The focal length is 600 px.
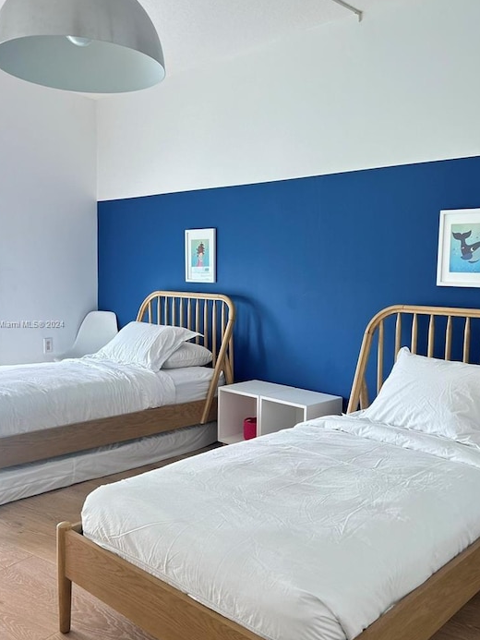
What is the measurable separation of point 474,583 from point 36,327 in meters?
3.78

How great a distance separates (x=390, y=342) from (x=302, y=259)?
2.52 ft

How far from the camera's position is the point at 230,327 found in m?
4.00

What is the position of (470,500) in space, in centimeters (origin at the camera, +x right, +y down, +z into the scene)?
(76, 60, 199)

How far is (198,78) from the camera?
427cm

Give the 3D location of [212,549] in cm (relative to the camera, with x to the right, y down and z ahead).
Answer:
(-7, 62, 161)

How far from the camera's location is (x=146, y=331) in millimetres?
4159

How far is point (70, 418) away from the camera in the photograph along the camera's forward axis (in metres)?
3.31

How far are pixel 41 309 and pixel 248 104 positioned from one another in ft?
7.46

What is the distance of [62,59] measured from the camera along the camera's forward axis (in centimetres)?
217

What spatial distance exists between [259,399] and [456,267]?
4.32ft

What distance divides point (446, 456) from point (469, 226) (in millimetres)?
1243

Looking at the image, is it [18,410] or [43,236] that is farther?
[43,236]

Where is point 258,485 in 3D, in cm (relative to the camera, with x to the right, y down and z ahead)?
(6, 56, 202)

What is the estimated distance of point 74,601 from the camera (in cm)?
223

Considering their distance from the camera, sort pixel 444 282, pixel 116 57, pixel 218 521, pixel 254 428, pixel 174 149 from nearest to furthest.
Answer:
pixel 218 521 → pixel 116 57 → pixel 444 282 → pixel 254 428 → pixel 174 149

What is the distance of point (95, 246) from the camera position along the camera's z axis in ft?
17.0

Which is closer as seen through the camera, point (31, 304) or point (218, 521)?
point (218, 521)

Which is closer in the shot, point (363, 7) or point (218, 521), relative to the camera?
point (218, 521)

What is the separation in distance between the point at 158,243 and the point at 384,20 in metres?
2.25

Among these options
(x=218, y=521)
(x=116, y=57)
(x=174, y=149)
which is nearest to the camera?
(x=218, y=521)

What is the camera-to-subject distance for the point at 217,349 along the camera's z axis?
14.1 feet

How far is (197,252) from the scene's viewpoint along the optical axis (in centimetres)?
438
